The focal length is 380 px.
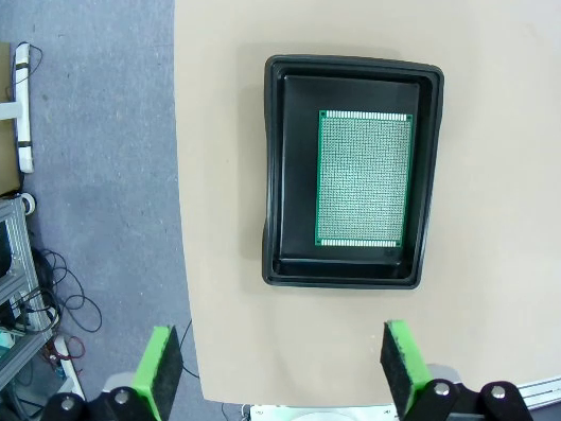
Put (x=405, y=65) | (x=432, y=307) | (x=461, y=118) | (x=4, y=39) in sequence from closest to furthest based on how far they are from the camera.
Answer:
(x=405, y=65)
(x=461, y=118)
(x=432, y=307)
(x=4, y=39)

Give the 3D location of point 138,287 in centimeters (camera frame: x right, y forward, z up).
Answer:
(-54.1, 138.0, -29.4)

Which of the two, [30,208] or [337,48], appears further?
[30,208]

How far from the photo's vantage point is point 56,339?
145.4cm

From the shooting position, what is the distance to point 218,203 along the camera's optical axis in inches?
12.70

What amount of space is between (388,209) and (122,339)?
1.45 meters

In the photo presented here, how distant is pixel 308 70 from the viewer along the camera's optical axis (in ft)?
0.91

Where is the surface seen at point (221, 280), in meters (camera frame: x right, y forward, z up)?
(-0.054, 0.342, -0.063)

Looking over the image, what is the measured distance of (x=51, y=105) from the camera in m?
1.18

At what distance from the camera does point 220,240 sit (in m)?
0.33

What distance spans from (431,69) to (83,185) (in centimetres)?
129.5

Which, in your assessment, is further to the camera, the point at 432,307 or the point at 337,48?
the point at 432,307

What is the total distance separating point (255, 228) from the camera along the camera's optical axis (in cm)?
33.0

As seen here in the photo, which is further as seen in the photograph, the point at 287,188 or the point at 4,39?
the point at 4,39

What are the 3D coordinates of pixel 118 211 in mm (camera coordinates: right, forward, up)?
(-580, 1294, -3)

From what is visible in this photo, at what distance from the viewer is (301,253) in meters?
0.34

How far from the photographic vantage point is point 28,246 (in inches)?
48.40

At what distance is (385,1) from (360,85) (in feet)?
0.26

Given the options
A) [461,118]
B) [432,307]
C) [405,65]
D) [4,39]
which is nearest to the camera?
[405,65]

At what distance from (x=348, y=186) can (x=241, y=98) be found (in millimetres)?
115

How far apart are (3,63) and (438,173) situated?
1.47 metres

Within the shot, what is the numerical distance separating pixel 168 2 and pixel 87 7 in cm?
30.1

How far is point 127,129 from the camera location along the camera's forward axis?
3.978ft
